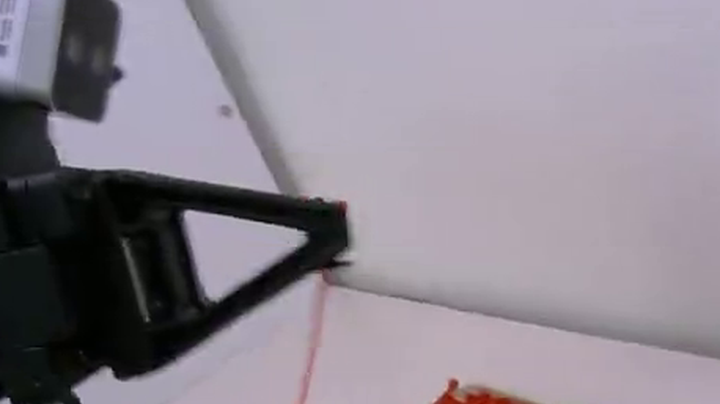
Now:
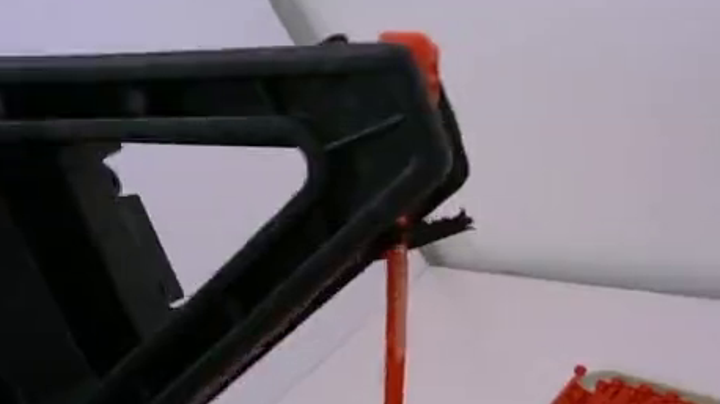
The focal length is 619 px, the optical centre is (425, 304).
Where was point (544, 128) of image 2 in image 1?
[439, 172]
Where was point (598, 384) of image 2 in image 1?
[467, 396]
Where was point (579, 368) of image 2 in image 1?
[452, 382]
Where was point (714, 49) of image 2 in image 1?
[574, 129]
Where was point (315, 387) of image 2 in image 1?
[208, 390]
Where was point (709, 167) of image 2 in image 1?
[568, 221]
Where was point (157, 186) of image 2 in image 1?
hidden
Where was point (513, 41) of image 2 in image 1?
[417, 96]
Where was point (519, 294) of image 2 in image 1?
[407, 316]
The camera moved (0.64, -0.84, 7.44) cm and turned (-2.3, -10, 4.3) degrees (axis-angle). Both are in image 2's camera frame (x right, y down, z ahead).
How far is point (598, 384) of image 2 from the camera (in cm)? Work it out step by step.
Same point in image 1: (467, 396)
Lens distortion: small
With the camera's turn undone = (467, 396) rotated by (2.3, 10, -4.3) degrees = (583, 365)
Shift in y = 365 - 384 = -19 px
Pixels from centre = 365 - 304 = 61 px
Depth = (focal length * move down - pixels from centre * move ahead) / shift = (619 * (-0.84) - 61 * 7.44) / (-19) = (-519.96 - 453.84) / (-19) = -973.8 / (-19) = 51.3 cm
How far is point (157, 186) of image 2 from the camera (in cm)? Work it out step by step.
Same point in image 1: hidden, so can't triangulate
Depth by eye ≈ 71.4 cm
